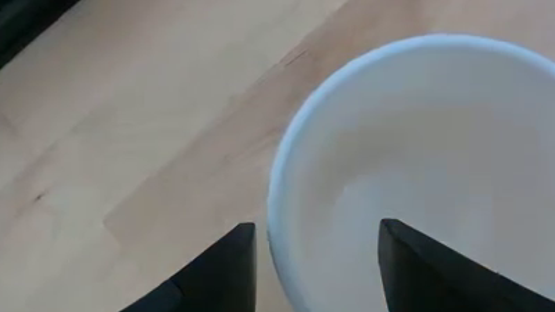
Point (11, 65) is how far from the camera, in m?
About 0.224 m from the camera.
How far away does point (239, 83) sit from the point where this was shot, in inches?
I'd say 8.3 in.
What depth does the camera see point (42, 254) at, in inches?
8.1 in or so.
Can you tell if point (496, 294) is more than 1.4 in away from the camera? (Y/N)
Y
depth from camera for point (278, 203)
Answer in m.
Approximately 0.105 m.
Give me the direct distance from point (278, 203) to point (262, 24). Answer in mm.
The distance is about 133 mm.
